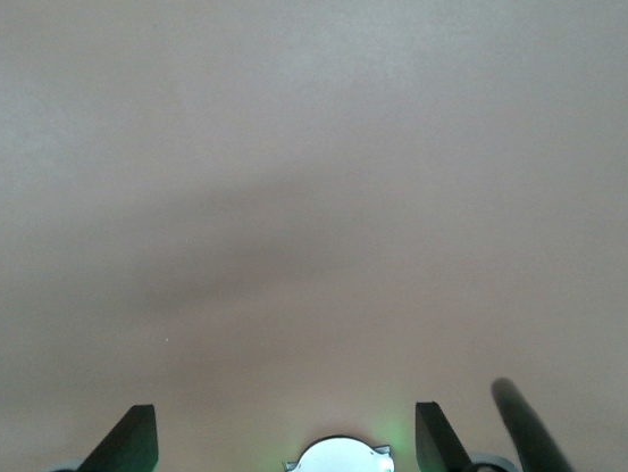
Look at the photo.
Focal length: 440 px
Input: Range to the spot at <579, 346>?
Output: About 0.688 m.
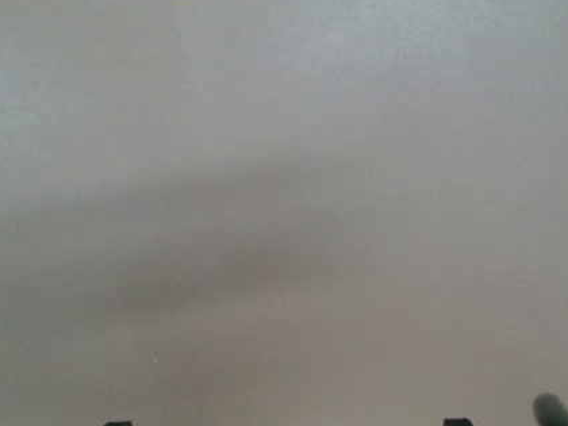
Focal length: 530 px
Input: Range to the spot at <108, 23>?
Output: About 0.596 m.
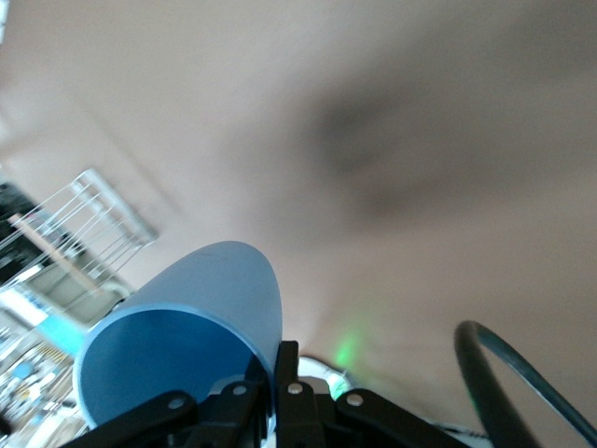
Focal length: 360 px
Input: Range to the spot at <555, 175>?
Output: About 0.370 m.
